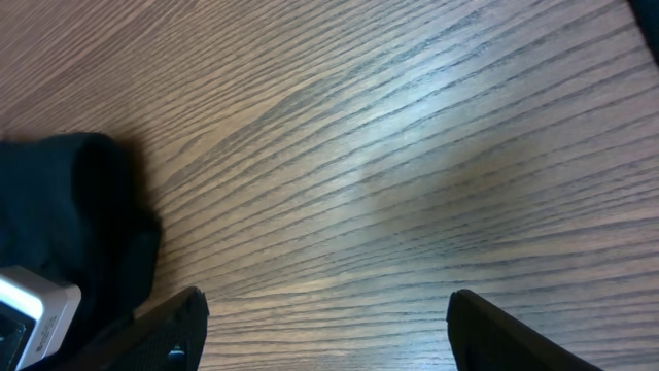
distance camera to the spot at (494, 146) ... 17.6 cm
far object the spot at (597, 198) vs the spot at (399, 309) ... the spot at (399, 309)
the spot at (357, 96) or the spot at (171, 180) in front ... the spot at (357, 96)
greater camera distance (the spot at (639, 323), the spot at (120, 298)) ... the spot at (120, 298)
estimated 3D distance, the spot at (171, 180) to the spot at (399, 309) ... 18.6 cm
